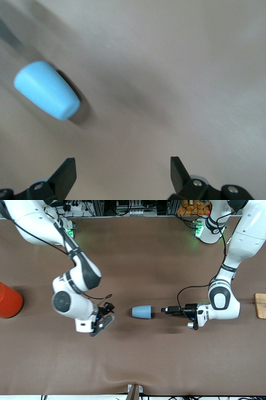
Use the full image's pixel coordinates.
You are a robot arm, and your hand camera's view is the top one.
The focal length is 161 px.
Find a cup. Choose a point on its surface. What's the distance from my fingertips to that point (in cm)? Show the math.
Where the fingertips would meet: at (123, 159), depth ≈ 16.4 cm
Cup: at (45, 89), depth ≈ 28.3 cm
Ahead = object depth - fingertip depth = 28.3 - 16.4 = 11.9 cm
Right of the fingertips ≈ -14.5 cm
Down from the fingertips ≈ -7.9 cm
Distance = √(ahead² + right² + down²) = √(11.9² + (-14.5)² + (-7.9)²) = 20.4 cm
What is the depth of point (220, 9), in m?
0.262
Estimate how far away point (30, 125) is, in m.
0.372
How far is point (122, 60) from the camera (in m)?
0.309
